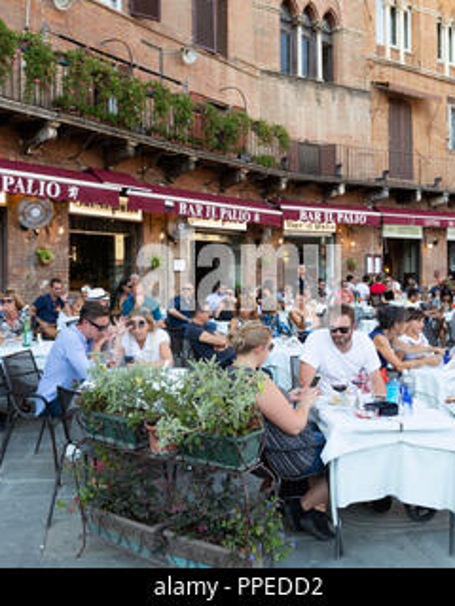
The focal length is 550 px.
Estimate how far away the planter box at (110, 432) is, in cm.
305.7
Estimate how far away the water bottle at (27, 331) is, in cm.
614.1
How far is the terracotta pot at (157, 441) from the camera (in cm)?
294.1
